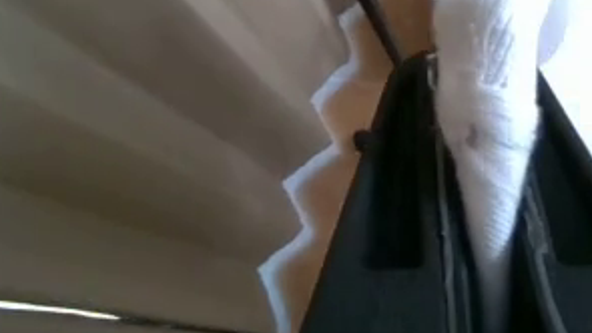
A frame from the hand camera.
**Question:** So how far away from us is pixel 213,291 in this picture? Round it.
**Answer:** Approximately 116 cm.

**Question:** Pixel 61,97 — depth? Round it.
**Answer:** Approximately 79 cm.

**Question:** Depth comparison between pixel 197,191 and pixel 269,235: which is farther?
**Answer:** Pixel 269,235.

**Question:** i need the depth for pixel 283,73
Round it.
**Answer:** Approximately 137 cm.

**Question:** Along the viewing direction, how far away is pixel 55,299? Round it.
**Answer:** Approximately 79 cm.

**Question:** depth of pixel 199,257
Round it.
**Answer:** Approximately 114 cm.

